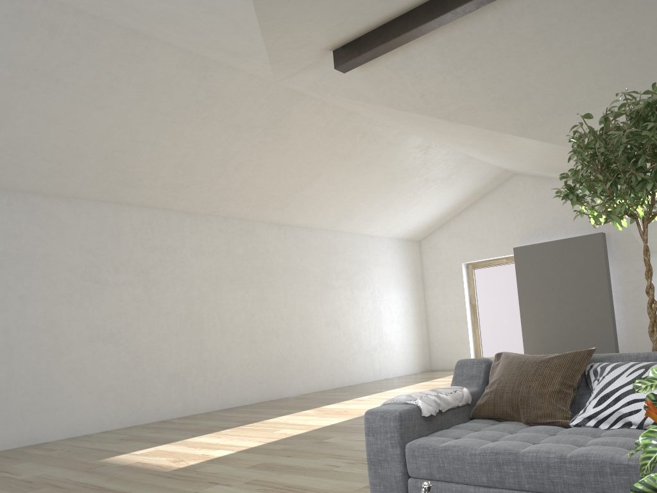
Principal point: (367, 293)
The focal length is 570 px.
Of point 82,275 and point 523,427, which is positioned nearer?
point 523,427

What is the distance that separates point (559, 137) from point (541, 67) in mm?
1093

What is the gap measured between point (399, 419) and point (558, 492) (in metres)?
0.71

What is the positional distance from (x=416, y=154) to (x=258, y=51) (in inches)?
171

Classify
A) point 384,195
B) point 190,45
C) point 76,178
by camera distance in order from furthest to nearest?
point 384,195 > point 76,178 > point 190,45

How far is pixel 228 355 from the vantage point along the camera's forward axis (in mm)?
8174

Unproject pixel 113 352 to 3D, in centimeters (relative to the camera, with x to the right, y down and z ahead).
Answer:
(-308, 71, 690)

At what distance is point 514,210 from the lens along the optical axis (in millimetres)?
10892

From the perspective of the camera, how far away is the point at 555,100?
19.1ft

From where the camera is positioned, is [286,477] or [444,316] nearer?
[286,477]

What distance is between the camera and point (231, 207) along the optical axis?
8.22 m

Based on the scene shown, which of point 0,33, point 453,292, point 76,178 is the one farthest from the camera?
point 453,292

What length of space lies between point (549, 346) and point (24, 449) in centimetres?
802

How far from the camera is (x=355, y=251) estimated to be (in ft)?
34.8

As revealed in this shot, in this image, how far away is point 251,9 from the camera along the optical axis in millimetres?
3589

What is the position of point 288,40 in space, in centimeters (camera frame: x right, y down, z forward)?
(-64, -205, 460)

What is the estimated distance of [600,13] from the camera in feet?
15.7

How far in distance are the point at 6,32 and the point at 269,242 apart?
189 inches

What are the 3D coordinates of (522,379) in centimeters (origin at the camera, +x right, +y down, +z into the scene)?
(72, 40, 266)

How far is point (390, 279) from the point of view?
11.3 meters

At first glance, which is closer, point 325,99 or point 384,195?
point 325,99

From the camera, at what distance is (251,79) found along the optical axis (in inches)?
238

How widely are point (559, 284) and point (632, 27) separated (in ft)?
18.6
